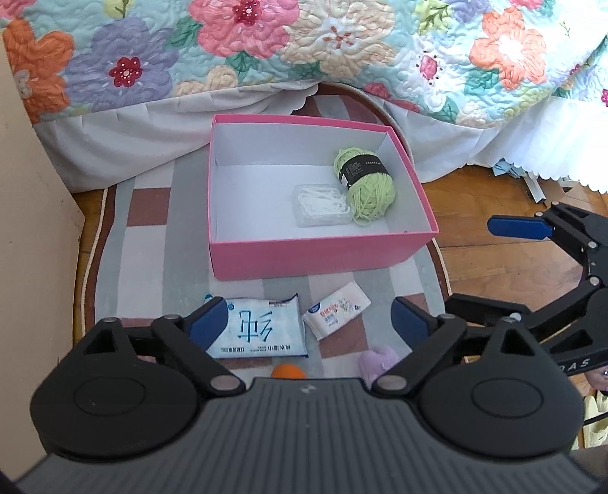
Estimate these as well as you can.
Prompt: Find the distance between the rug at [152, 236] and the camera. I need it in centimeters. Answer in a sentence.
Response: The camera sees the rug at [152, 236] at a depth of 36.4cm.

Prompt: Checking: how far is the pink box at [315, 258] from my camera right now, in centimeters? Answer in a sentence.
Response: The range from the camera to the pink box at [315, 258] is 34.0cm.

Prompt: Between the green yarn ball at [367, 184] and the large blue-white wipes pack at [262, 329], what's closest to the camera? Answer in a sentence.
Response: The nearer to the camera, of the green yarn ball at [367, 184] and the large blue-white wipes pack at [262, 329], is the large blue-white wipes pack.

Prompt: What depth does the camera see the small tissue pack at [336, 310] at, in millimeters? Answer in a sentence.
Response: Along the camera's viewing axis, the small tissue pack at [336, 310] is 355mm out.

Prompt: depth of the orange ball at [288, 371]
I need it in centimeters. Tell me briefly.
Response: The orange ball at [288, 371] is at a depth of 29.2cm.

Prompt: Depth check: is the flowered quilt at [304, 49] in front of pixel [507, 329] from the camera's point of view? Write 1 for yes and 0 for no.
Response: 0

